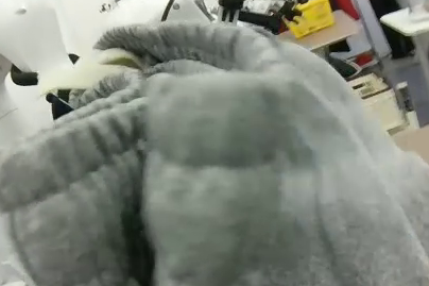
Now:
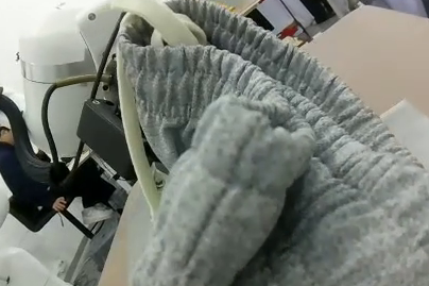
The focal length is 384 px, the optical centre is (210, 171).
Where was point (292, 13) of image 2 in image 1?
[372, 40]
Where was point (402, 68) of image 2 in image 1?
out of view
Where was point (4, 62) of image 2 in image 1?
[80, 4]
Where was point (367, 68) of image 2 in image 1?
out of view
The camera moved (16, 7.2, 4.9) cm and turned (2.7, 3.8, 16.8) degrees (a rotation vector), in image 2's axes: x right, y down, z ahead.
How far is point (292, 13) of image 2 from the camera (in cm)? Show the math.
Match in image 1: (372, 40)
Lens distortion: too large to triangulate
Estimated depth ≈ 404.4 cm
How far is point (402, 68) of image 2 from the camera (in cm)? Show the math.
Match in image 1: out of view, so can't triangulate
Estimated depth ≈ 37.6 cm
